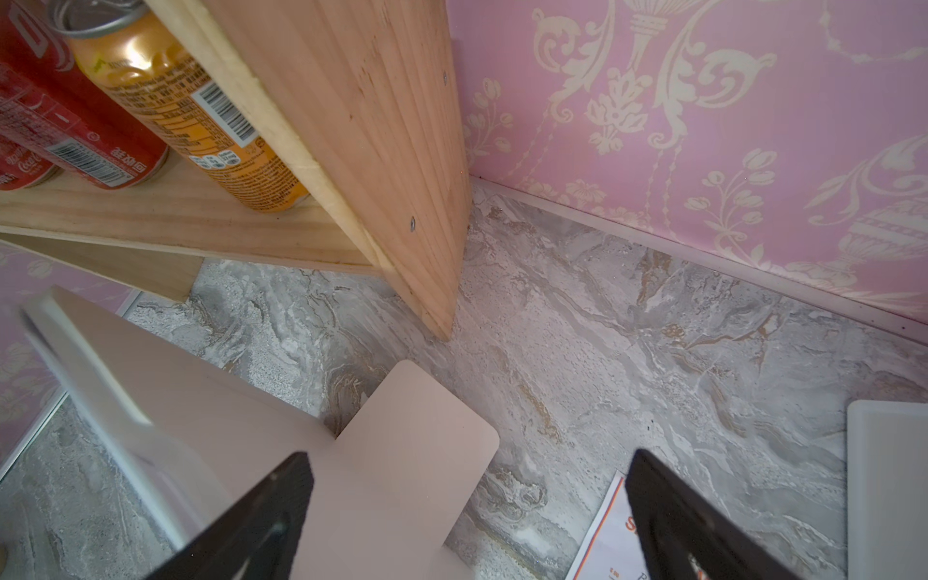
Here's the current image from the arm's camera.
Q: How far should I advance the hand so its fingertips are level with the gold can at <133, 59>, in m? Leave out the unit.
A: 0.091
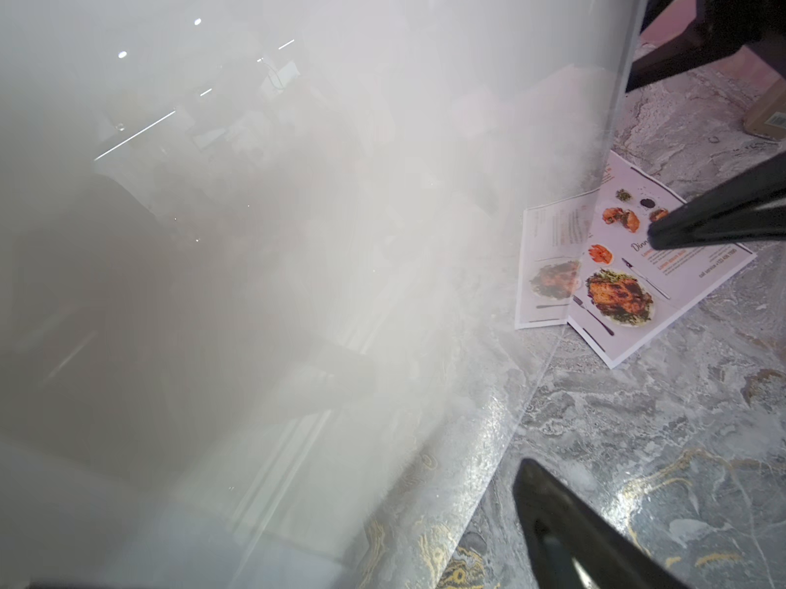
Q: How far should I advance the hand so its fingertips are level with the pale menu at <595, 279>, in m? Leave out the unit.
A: 0.232
